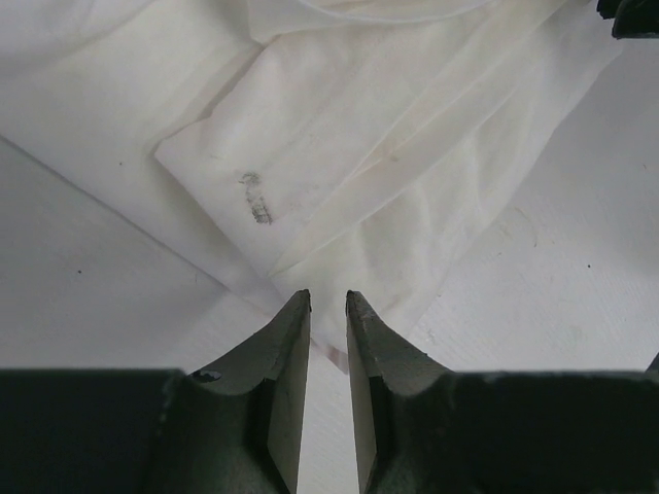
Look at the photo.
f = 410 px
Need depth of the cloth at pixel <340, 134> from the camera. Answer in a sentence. From where the picture was taken, the cloth at pixel <340, 134> is about 5.7 in away.
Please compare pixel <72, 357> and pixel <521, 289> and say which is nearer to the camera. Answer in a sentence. Pixel <72, 357> and pixel <521, 289> differ in depth, and the closer of them is pixel <72, 357>.
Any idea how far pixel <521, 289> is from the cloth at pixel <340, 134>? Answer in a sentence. Measured in 3D, the distance from pixel <521, 289> to the cloth at pixel <340, 134> is 6.9 in.
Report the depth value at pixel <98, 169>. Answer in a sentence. Seen from the camera, pixel <98, 169> lies at a depth of 5.6 in.
